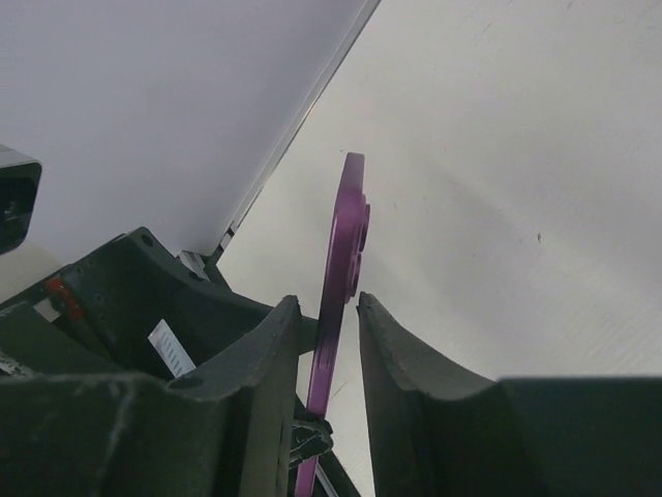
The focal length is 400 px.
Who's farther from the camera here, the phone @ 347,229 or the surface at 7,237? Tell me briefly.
The farther one is the surface at 7,237.
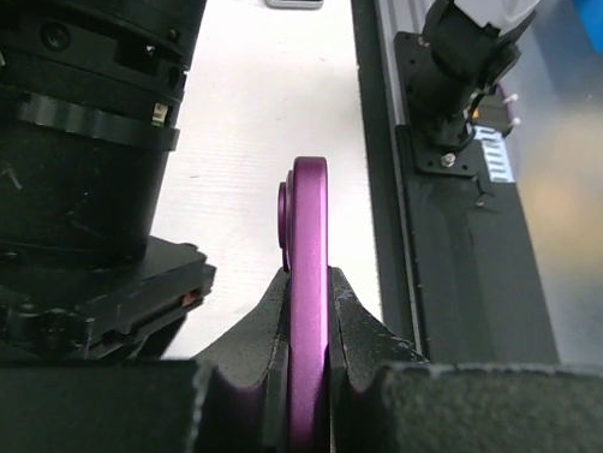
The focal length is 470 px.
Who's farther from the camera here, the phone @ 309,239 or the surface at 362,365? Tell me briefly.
The farther one is the phone @ 309,239.
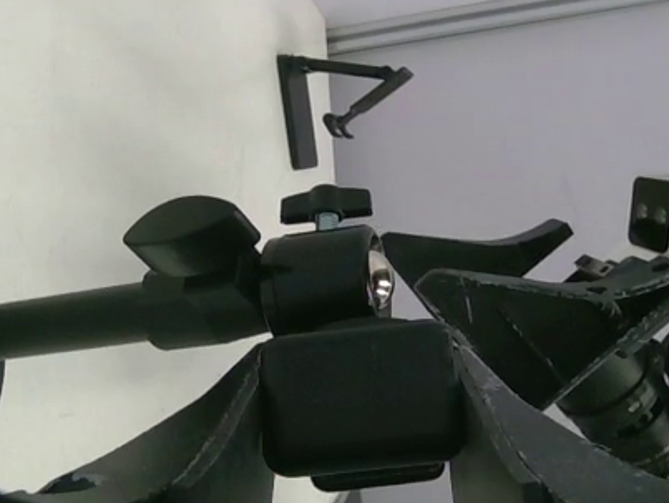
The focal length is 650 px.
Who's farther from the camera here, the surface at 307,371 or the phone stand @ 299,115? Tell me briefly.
The farther one is the phone stand @ 299,115.
